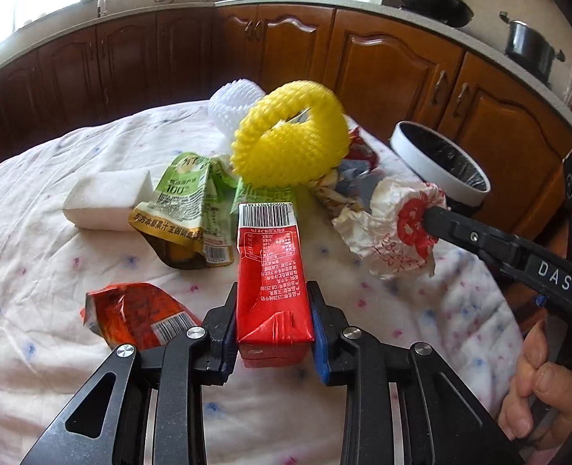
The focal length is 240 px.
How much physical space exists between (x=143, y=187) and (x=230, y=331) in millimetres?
147

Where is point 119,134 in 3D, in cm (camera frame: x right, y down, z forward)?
(-23.1, -13.7, 25.6)

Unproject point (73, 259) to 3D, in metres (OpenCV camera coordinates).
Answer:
(-0.174, 0.023, 0.139)

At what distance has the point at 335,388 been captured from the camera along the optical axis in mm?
120

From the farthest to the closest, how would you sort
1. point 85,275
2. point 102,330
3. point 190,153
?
point 190,153
point 85,275
point 102,330

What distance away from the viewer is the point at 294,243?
112 mm

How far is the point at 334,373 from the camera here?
6.3cm

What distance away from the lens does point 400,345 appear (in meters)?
0.14

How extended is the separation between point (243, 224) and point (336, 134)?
3.57 inches

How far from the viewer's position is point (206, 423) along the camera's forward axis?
9.5cm

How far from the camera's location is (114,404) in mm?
37

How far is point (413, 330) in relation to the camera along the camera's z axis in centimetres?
14.8

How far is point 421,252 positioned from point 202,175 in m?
0.17

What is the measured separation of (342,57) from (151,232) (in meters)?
0.82

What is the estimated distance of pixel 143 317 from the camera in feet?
0.29

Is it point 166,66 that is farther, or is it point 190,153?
point 166,66

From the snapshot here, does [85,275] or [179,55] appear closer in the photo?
[85,275]

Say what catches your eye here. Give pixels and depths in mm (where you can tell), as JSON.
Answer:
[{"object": "orange snack wrapper", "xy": [137, 314], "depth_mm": 88}, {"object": "green juice pouch", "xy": [187, 208], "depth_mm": 160}, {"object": "red drink carton", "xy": [271, 272], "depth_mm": 100}, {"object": "white foam block", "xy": [106, 199], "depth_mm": 148}, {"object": "yellow foam net", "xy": [288, 144]}, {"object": "tablecloth", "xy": [32, 283]}]
